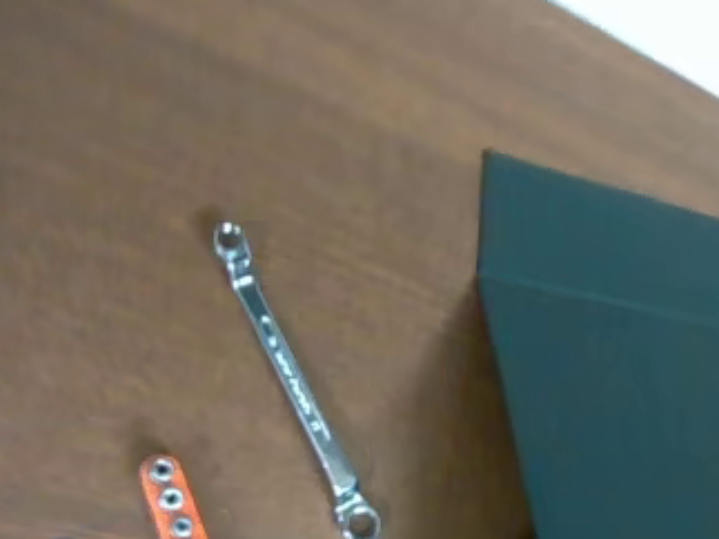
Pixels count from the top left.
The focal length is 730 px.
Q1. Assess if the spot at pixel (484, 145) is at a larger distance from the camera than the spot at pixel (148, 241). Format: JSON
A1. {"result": true}

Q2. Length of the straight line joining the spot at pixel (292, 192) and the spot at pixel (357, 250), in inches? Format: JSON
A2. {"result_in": 1.8}

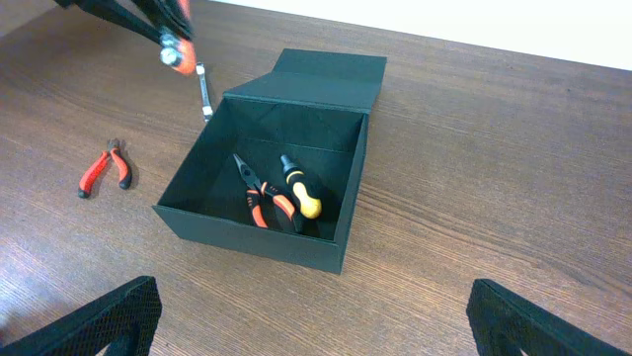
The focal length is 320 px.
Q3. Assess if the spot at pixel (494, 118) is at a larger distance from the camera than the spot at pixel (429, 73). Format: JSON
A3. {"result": false}

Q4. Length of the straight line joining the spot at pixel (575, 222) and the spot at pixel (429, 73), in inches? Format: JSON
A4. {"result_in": 12.6}

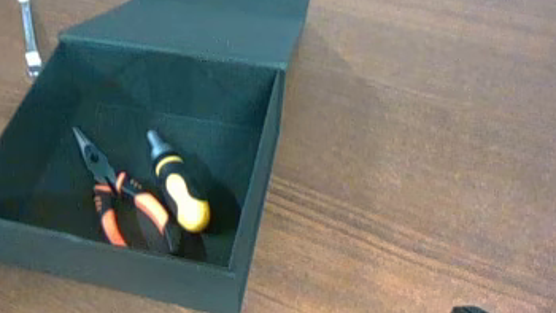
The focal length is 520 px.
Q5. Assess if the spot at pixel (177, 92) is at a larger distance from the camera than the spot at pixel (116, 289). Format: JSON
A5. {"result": true}

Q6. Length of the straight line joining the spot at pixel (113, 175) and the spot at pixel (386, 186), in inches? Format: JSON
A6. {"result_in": 9.1}

